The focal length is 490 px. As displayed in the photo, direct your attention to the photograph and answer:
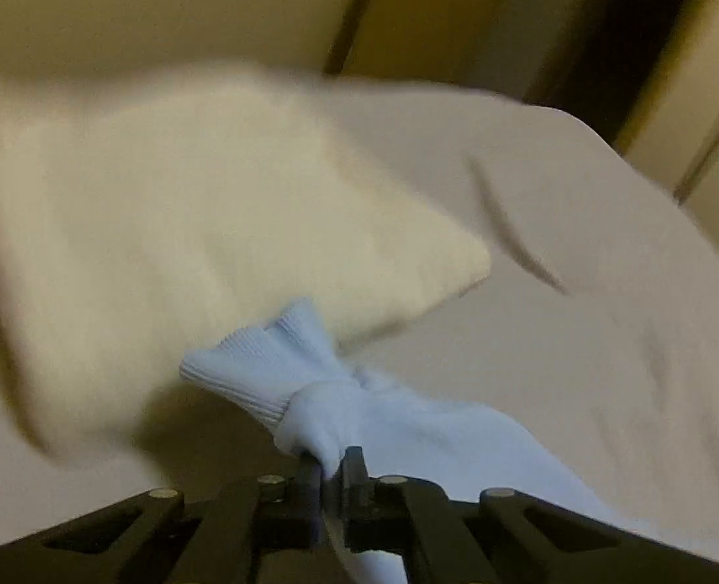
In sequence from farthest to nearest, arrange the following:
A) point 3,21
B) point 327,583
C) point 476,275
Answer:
point 3,21 > point 476,275 > point 327,583

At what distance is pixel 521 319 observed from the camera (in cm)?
33.8

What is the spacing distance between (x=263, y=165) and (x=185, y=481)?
184 mm

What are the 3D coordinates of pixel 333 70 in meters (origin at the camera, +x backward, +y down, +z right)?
(-1.697, -0.829, -0.092)

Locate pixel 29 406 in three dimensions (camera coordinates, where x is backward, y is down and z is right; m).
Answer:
(-0.164, 0.044, -0.136)

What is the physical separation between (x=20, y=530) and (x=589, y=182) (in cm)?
68.6

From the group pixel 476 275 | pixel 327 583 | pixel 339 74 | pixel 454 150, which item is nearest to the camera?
pixel 327 583

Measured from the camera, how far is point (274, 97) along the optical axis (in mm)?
346

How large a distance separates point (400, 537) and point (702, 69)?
2.079m

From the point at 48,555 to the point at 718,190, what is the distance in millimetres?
2133

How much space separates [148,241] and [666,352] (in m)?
0.415

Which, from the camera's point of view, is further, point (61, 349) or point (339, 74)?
point (339, 74)

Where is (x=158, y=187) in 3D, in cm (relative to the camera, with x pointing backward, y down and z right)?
(-23.5, -5.6, -10.3)

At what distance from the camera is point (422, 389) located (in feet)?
0.860

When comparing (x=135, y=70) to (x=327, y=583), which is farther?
(x=135, y=70)

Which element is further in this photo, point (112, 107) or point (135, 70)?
point (135, 70)

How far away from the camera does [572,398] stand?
0.975ft

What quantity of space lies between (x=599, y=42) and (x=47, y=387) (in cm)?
303.9

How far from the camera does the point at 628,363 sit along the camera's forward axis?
34.6 centimetres

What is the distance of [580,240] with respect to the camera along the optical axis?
456 mm

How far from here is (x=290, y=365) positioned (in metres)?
0.174

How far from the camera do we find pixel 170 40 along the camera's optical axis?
1.168 metres

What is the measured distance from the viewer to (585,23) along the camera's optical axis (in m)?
2.320
